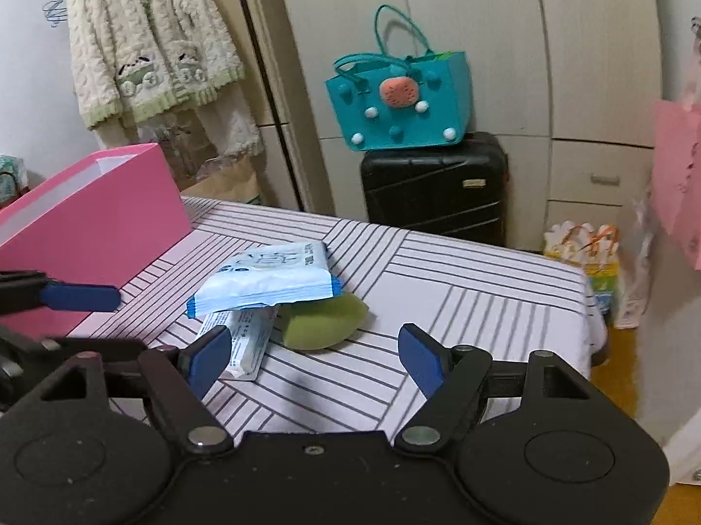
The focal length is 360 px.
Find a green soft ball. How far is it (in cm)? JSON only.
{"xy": [324, 319], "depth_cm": 20.6}
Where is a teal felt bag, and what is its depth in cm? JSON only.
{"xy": [399, 103], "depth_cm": 72.8}
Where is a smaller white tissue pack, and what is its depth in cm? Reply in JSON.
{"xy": [241, 343], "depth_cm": 21.2}
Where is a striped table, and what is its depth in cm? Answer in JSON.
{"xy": [474, 297], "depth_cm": 22.9}
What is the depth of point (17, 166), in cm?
104.6
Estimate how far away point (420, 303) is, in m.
0.237
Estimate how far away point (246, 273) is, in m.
0.202
